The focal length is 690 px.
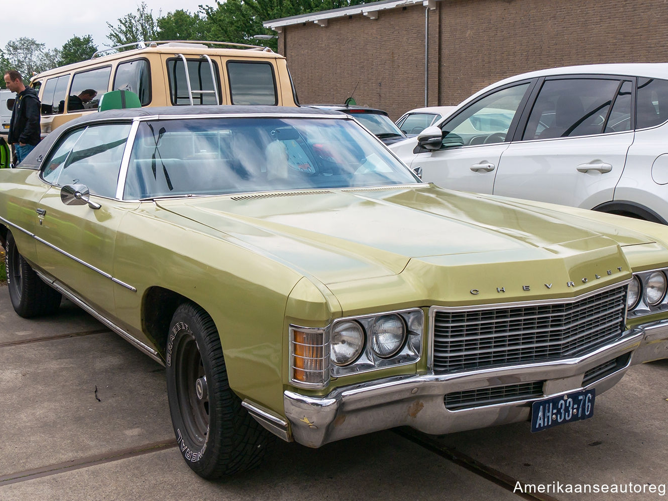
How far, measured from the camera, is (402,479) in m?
2.87

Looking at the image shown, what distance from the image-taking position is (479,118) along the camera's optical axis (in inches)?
226

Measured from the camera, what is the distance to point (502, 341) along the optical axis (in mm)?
2466

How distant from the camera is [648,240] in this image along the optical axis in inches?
125

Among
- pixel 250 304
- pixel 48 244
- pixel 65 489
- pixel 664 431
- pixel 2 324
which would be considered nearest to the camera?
pixel 250 304

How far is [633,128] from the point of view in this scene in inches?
180

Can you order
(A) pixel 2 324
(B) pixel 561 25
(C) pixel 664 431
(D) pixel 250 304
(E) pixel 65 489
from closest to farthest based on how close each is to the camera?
(D) pixel 250 304 < (E) pixel 65 489 < (C) pixel 664 431 < (A) pixel 2 324 < (B) pixel 561 25

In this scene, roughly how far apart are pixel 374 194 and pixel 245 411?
153cm

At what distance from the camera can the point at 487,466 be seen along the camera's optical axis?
2988 mm

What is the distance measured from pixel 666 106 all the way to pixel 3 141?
27.5 ft

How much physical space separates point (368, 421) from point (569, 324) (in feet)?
2.72

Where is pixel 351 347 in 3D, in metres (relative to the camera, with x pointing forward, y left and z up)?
(2.30, -0.06, -0.32)

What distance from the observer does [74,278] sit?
396cm

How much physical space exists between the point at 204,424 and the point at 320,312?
108 centimetres

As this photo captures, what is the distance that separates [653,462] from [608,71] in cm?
295

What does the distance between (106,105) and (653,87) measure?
4430 millimetres

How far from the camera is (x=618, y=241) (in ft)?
10.1

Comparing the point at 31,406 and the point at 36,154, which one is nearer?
the point at 31,406

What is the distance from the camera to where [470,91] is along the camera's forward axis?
22.9 metres

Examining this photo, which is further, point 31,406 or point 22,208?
point 22,208

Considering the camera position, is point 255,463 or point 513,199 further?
point 513,199

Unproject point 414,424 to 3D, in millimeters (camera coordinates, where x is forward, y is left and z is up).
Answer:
(2434, -283, -614)

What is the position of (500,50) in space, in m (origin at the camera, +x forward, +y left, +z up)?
(21.80, -5.27, 6.33)
